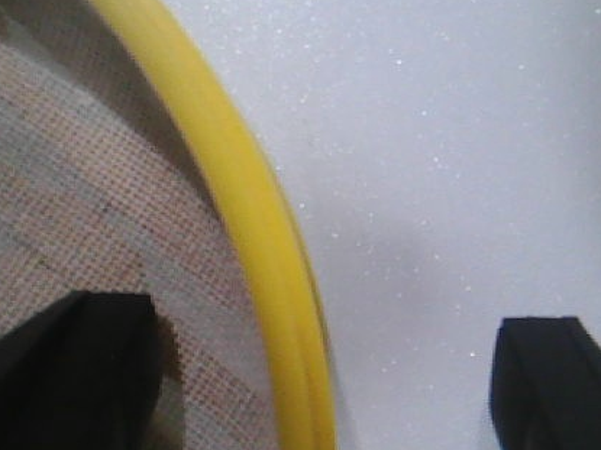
[request] How far back from the lens is the spot at <413, 268>?
Options: 0.7 inches | 2.9 inches | 6.0 inches | 1.4 inches
[reply] 6.0 inches
[request] Figure out whether the spot at <102, 219> or the spot at <129, 372> is nearer the camera.
Options: the spot at <129, 372> | the spot at <102, 219>
[reply] the spot at <129, 372>
[request] does the camera sit more than 14 inches from the spot at <296, 190>
Options: Yes | No
[reply] No
[request] Kindly provide the distance between the spot at <129, 372> and the spot at <102, 219>.
Options: 1.5 inches | 2.4 inches | 3.8 inches
[reply] 1.5 inches
[request] So how far away from us is the spot at <472, 314> in this picture?
Options: 6.0 inches | 14.0 inches | 3.9 inches | 9.2 inches
[reply] 6.0 inches
[request] Please determine how far apart the spot at <442, 424> and the spot at <194, 297> are.
Options: 1.4 inches | 4.2 inches | 2.4 inches | 7.3 inches
[reply] 2.4 inches
